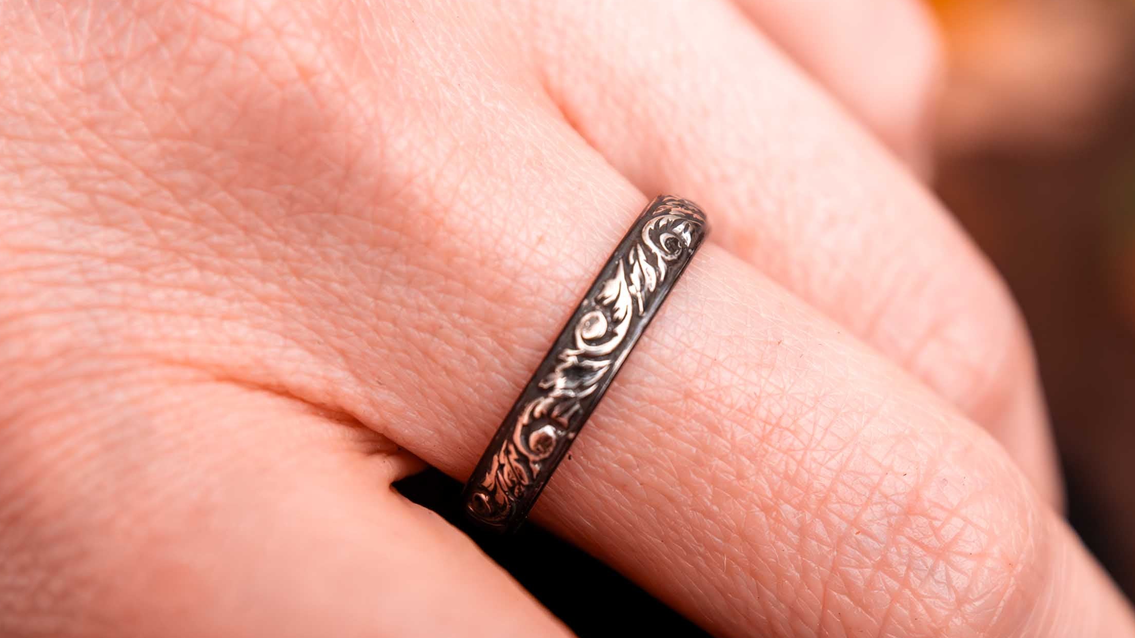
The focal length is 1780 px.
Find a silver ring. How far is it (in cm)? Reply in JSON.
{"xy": [586, 362], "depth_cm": 9.2}
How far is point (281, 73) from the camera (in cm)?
9.2
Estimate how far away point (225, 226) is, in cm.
9.4
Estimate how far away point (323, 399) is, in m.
0.094
